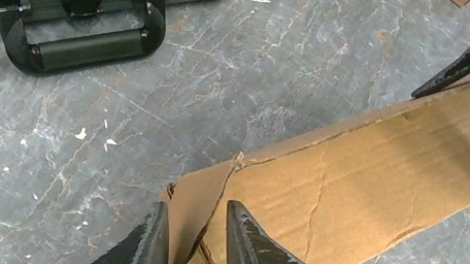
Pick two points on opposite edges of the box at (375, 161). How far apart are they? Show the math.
Actual size ≈ 6.0 cm
Edges: (359, 117), (404, 240)
Size in the image = √((404 − 359)² + (240 − 117)²) = 131 px
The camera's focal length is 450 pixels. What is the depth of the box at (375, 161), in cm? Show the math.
Depth = focal length × actual size / size in the image = 450 × 6.0 / 131 = 20.6 cm
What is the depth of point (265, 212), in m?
0.18
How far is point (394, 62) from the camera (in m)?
0.49
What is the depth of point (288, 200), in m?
0.19
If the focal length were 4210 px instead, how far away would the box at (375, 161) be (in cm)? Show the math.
Depth = focal length × actual size / size in the image = 4210 × 6.0 / 131 = 192.8 cm
